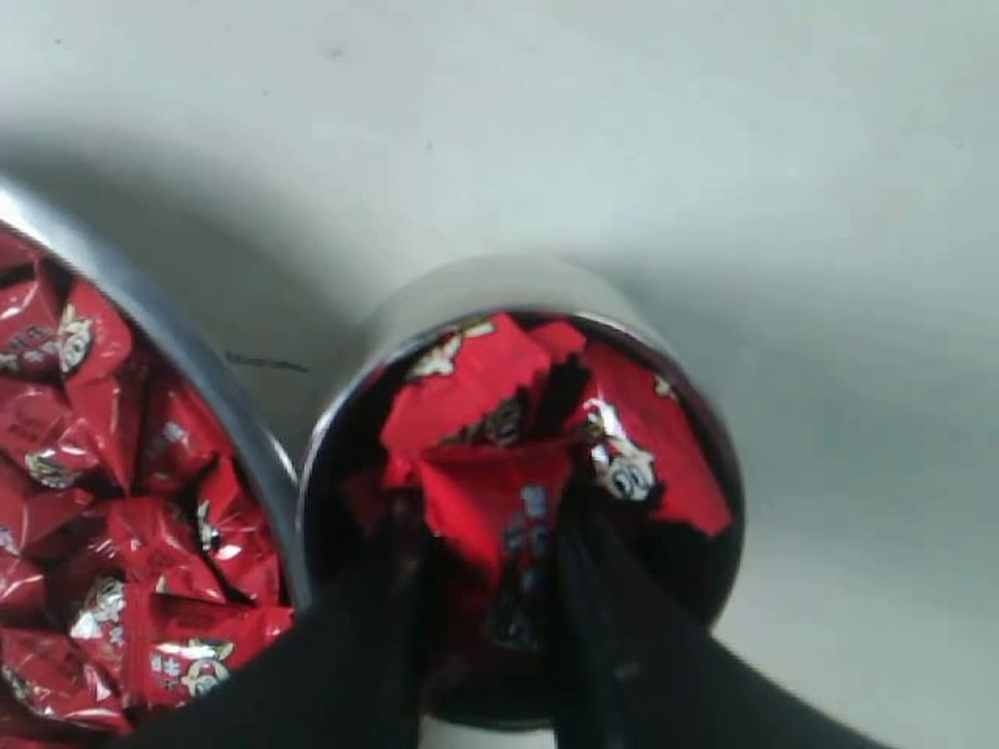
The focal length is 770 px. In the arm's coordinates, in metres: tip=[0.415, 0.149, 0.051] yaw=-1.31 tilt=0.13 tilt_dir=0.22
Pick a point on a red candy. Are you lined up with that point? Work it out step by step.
Red candy: pixel (102, 365)
Where the gripper would land: (493, 546)
Gap right in the image ≈ -0.076 m
Gap up in the image ≈ 0.017 m
Image right, in the arm's axes = (cos(yaw), sin(yaw)) = (cos(-1.31), sin(-1.31)) = (0.258, -0.966)
Image up, in the arm's axes = (-sin(yaw), cos(yaw)) = (0.966, 0.258)
Move = gap right * image right + gap up * image up = -0.076 * (0.258, -0.966) + 0.017 * (0.966, 0.258) = (-0.003, 0.078) m
New position = tip + move = (0.415, 0.149) + (-0.003, 0.078) = (0.412, 0.227) m
Length of the move = sqrt((-0.003)^2 + 0.078^2) = 0.078 m
Lined up (within 0.02 m)? 0.078 >= 0.02, so no
